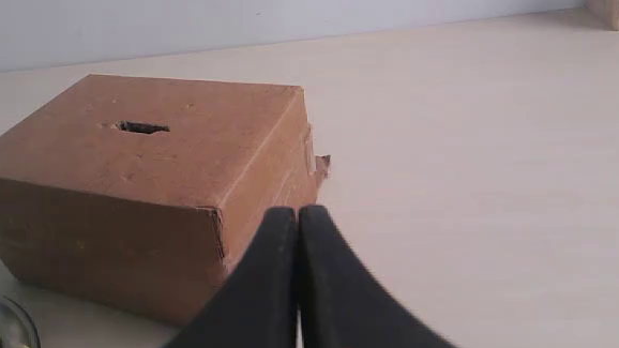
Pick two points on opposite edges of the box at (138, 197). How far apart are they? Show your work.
Actual size ≈ 24.8 cm
Endpoints: (22, 280), (296, 85)
Apparent size = √((296 − 22)² + (280 − 85)²) = 336 px
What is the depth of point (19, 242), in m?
0.366
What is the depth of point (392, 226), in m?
0.394
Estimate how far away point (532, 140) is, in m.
0.457
